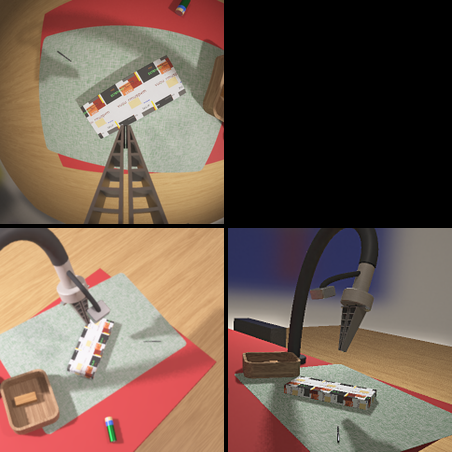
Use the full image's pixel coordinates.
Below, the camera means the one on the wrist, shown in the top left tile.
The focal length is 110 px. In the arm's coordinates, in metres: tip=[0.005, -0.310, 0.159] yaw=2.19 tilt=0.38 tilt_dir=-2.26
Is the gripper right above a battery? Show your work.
Battery: at (182, 7)
Going straight down, the gripper lands at: (129, 112)
Offset right in the image ≈ 0.126 m
Offset up in the image ≈ 0.256 m
Image right, in the arm's axes = (cos(yaw), sin(yaw)) = (cos(2.19), sin(2.19)) = (-0.580, 0.814)
Image up, in the arm's axes = (-sin(yaw), cos(yaw)) = (-0.814, -0.580)
Move = offset right · image right + offset up · image up = 0.126 · (-0.580, 0.814) + 0.256 · (-0.814, -0.580) = (-0.281, -0.046) m
Target = tip + move = (0.005, -0.310) + (-0.281, -0.046) = (-0.276, -0.356) m
Distance to move = √((-0.281)² + (-0.046)²) = 0.285 m
Lined up (within 0.02 m)? 0.285 ≥ 0.02, so no
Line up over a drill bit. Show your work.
Drill bit: at (63, 56)
Going straight down, the gripper lands at: (129, 112)
Offset right in the image ≈ -0.168 m
Offset up in the image ≈ 0.138 m
Image right, in the arm's axes = (cos(yaw), sin(yaw)) = (cos(2.19), sin(2.19)) = (-0.580, 0.814)
Image up, in the arm's axes = (-sin(yaw), cos(yaw)) = (-0.814, -0.580)
Move = offset right · image right + offset up · image up = -0.168 · (-0.580, 0.814) + 0.138 · (-0.814, -0.580) = (-0.015, -0.217) m
Target = tip + move = (0.005, -0.310) + (-0.015, -0.217) = (-0.010, -0.527) m
Distance to move = √((-0.015)² + (-0.217)²) = 0.218 m
Already lined up (within 0.02 m)? 0.218 ≥ 0.02, so no
